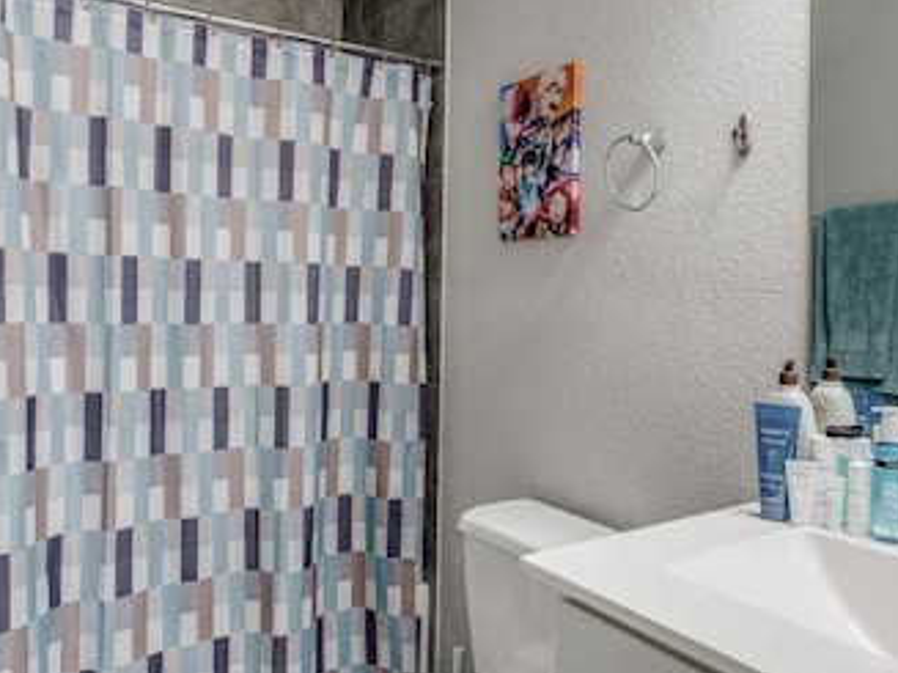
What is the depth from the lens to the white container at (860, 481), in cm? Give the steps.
Edge pixels: (859, 437), (854, 535)
Real span across the view ~ 13.6 cm
Span in pixels = sqrt((859 - 854)**2 + (535 - 437)**2) = 98 px
Focal length ~ 760 px
Depth = focal length * real span / span in pixels = 760 * 13.6 / 98 = 105.5 cm
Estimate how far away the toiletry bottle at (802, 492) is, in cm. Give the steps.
Edge pixels: (802, 459), (802, 526)
Real span across the view ~ 9.7 cm
Span in pixels = 526 - 459 = 67 px
Depth = focal length * real span / span in pixels = 760 * 9.7 / 67 = 110.0 cm
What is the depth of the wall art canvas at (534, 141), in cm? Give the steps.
Edge pixels: (540, 71), (539, 239)
Real span across the view ~ 37.6 cm
Span in pixels = sqrt((540 - 539)**2 + (239 - 71)**2) = 168 px
Depth = focal length * real span / span in pixels = 760 * 37.6 / 168 = 170.1 cm
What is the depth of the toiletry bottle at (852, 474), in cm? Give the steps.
Edge pixels: (847, 425), (859, 536)
Real span across the view ~ 15.7 cm
Span in pixels = sqrt((859 - 847)**2 + (536 - 425)**2) = 112 px
Depth = focal length * real span / span in pixels = 760 * 15.7 / 112 = 106.5 cm
